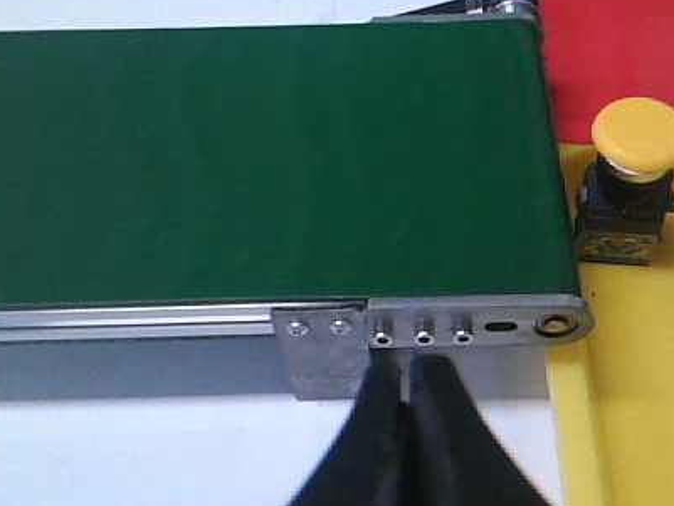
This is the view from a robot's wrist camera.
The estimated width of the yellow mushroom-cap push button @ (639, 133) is 3.7 cm.
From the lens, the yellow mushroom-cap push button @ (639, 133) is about 32.6 cm away.
